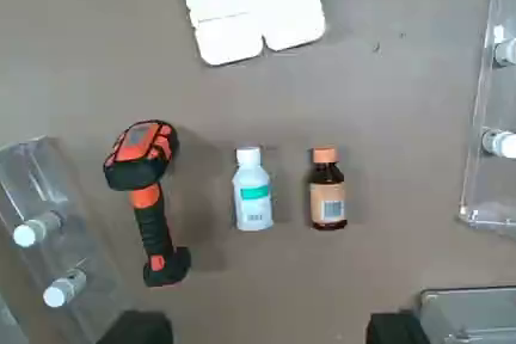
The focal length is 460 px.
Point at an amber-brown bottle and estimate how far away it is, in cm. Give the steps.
Pixel: (326, 178)
Edges: (324, 147), (329, 229)
Size in pixels = √((329 - 324)² + (229 - 147)²) = 82 px
True size ≈ 9.9 cm
Depth = focal length · true size / size in pixels = 460 · 9.9 / 82 = 55.5 cm
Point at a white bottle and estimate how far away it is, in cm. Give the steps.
Pixel: (250, 180)
Edges: (248, 147), (255, 229)
Size in pixels = √((255 - 248)² + (229 - 147)²) = 82 px
True size ≈ 9.9 cm
Depth = focal length · true size / size in pixels = 460 · 9.9 / 82 = 55.5 cm
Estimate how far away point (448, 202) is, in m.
0.595
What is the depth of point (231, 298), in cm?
62.7
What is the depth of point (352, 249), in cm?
61.0
